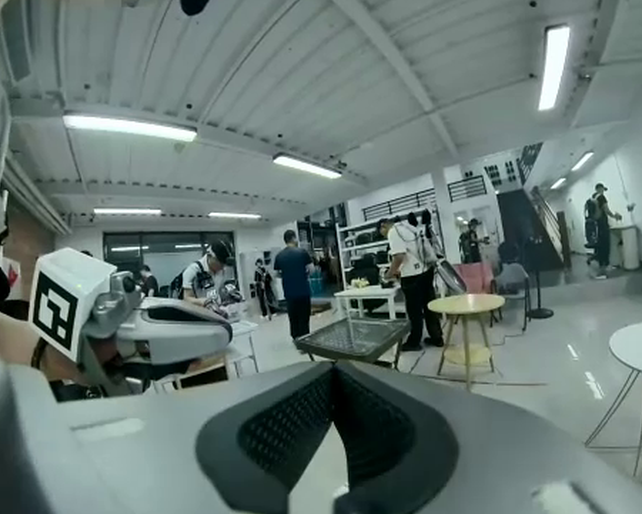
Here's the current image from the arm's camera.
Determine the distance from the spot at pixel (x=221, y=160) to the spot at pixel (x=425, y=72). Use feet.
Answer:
Approx. 9.5ft.
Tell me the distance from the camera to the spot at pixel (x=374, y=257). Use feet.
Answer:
Approx. 12.8ft.
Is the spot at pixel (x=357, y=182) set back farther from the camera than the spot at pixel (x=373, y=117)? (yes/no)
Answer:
Yes.
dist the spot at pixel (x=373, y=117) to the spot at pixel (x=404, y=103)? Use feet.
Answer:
Approx. 1.4ft.
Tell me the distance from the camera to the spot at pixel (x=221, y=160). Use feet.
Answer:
Approx. 9.7ft.
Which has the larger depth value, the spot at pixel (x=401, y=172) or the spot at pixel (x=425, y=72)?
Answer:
The spot at pixel (x=401, y=172).
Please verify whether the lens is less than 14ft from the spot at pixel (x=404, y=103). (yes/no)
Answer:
Yes.
